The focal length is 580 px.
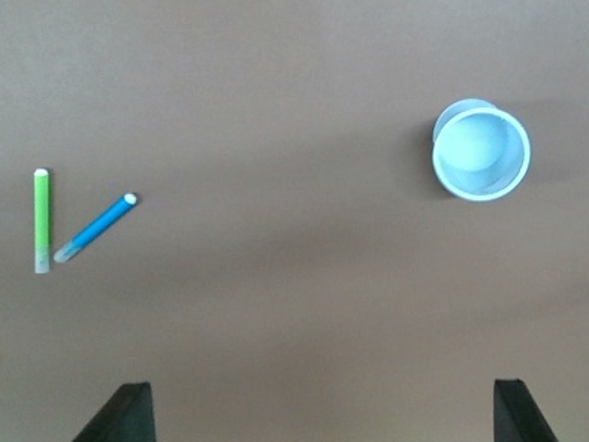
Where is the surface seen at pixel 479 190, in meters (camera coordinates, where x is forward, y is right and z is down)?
(0.560, 0.184, -0.030)

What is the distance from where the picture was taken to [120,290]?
0.760 metres

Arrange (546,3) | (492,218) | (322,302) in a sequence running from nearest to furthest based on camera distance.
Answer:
1. (546,3)
2. (492,218)
3. (322,302)

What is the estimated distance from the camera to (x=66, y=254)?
2.475 feet

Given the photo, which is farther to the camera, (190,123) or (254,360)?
(254,360)

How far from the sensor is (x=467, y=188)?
556mm

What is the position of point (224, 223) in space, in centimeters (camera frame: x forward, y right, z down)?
(70.5, -8.1, 0.2)

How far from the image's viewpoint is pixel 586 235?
622 mm

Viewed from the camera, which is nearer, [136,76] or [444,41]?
[444,41]

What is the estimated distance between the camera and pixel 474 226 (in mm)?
645

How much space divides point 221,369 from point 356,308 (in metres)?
0.195

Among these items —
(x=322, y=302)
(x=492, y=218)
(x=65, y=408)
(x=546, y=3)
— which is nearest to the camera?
(x=546, y=3)

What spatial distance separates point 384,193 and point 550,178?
18.6 cm

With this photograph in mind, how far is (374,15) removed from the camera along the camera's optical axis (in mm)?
601

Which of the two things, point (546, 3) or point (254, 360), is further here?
point (254, 360)

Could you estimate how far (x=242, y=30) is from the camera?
63.4 cm

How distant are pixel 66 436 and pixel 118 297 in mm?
229

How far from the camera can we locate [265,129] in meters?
0.662

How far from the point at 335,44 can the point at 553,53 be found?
0.766 ft

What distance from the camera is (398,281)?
26.91 inches

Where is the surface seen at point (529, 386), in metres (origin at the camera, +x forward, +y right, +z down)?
(0.689, 0.287, 0.201)

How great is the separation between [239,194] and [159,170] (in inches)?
3.94

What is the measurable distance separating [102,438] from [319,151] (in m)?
0.546
